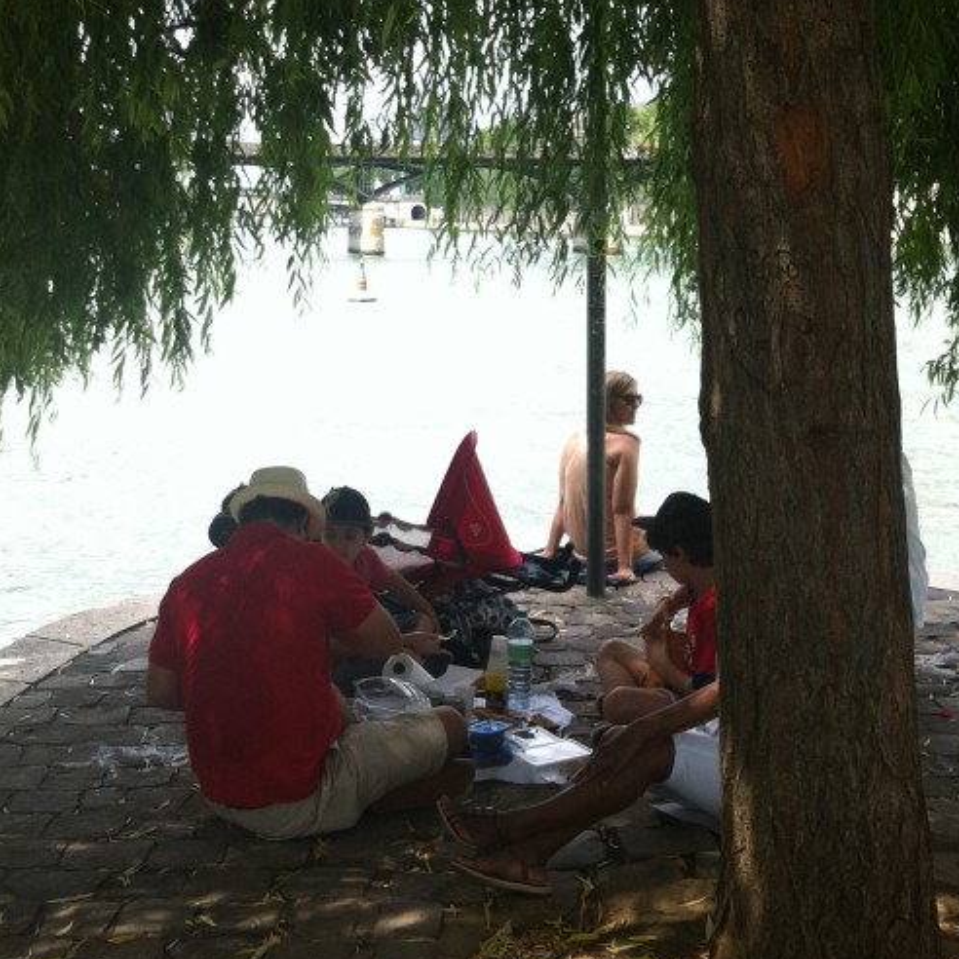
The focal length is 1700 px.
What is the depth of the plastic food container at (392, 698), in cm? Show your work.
Edge pixels: (352, 707), (429, 698)
Real size ≈ 29.8 cm
Size in pixels = sqrt((429 - 352)^2 + (707 - 698)^2) = 78 px
Depth = focal length * real size / size in pixels = 1700 * 29.8 / 78 = 649.5 cm
